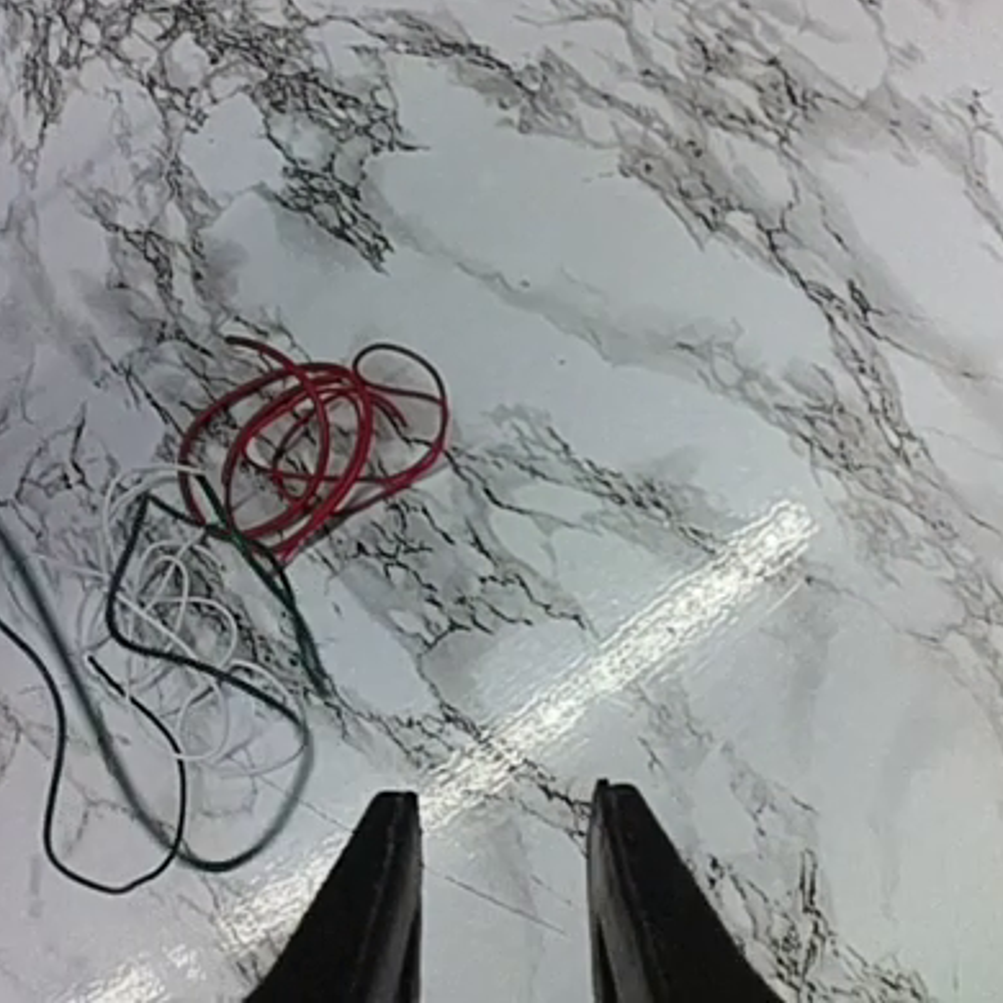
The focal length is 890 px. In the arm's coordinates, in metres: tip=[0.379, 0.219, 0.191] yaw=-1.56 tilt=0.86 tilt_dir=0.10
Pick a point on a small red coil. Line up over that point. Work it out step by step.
Small red coil: pixel (322, 469)
Where the gripper would land: (564, 771)
Error right in the image ≈ -0.081 m
Error up in the image ≈ 0.102 m
Image right, in the arm's axes = (cos(yaw), sin(yaw)) = (cos(-1.56), sin(-1.56)) = (0.011, -1.000)
Image up, in the arm's axes = (-sin(yaw), cos(yaw)) = (1.000, 0.011)
Move = error right × image right + error up × image up = -0.081 × (0.011, -1.000) + 0.102 × (1.000, 0.011) = (0.101, 0.082) m
Target = tip + move = (0.379, 0.219) + (0.101, 0.082) = (0.480, 0.301) m
Length of the move = √(0.101² + 0.082²) = 0.130 m
Already lined up (within 0.02 m)? 0.130 ≥ 0.02, so no
